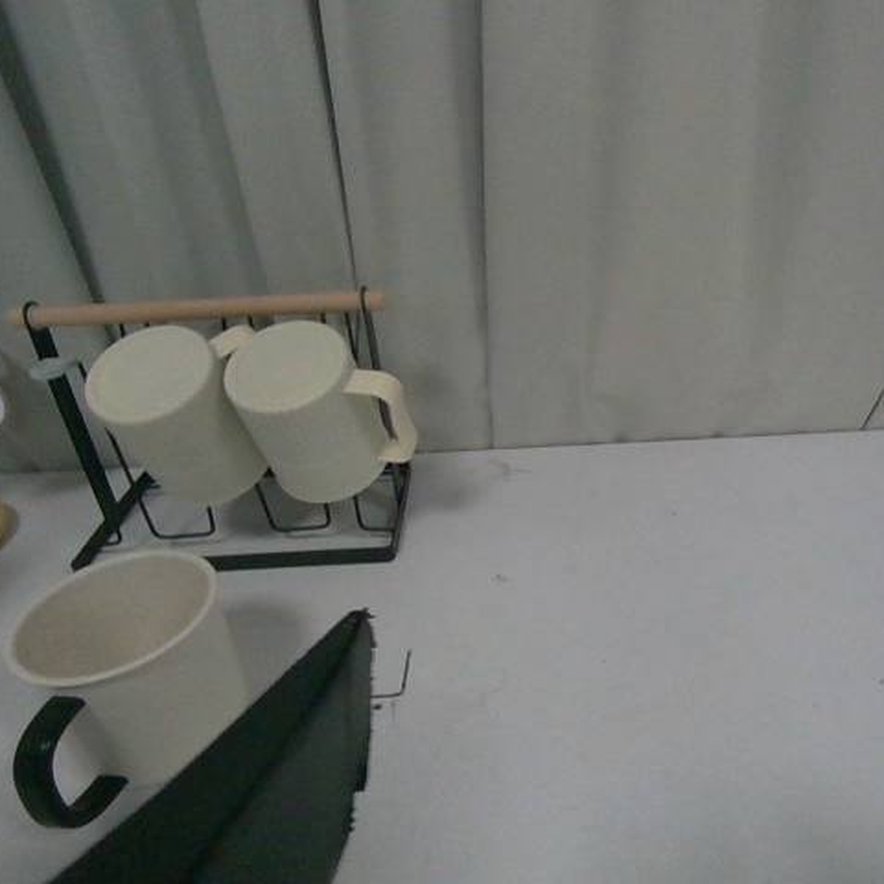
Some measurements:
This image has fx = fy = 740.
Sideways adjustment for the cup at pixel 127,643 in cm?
My estimate is 24 cm left.
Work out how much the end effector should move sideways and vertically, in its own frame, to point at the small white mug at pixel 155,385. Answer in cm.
Shift 24 cm left and 11 cm down.
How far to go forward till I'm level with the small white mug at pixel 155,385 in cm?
31 cm in the pointing direction.
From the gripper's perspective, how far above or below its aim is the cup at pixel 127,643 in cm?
Roughly 22 cm down.
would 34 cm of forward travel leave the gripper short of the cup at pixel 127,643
No.
